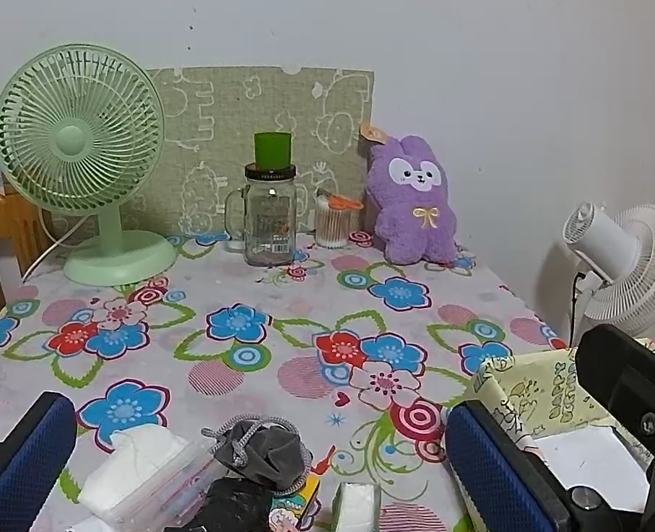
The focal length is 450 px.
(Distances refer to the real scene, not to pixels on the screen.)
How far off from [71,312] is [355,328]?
35.0cm

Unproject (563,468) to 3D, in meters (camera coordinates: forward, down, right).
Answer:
(0.308, 0.165, 0.205)

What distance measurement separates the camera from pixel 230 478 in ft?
0.82

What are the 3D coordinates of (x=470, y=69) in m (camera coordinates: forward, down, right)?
(0.736, -0.357, 0.274)

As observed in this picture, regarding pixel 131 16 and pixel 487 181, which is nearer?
pixel 131 16

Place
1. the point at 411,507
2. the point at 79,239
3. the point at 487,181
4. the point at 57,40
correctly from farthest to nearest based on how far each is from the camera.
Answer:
the point at 487,181
the point at 79,239
the point at 57,40
the point at 411,507

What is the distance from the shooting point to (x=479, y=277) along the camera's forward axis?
25.94 inches

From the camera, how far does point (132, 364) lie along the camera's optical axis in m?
0.41

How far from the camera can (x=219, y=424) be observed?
1.160 feet

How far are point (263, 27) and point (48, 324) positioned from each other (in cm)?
54.8

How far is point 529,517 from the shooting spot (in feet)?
0.23

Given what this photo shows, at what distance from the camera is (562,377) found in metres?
0.31

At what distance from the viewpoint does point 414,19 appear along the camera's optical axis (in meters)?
0.68

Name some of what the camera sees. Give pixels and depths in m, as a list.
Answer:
- flowered table (226, 343): 0.463 m
- white tissue pack (139, 476): 0.247 m
- small cotton-swab jar (332, 224): 0.712 m
- green lid (272, 151): 0.596 m
- grey drawstring pouch (266, 451): 0.241 m
- green fan (81, 169): 0.454 m

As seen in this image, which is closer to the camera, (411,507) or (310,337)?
(411,507)

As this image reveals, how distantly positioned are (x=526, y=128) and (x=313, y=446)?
29.57 inches

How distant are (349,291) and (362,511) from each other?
389 mm

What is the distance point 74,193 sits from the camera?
470 millimetres
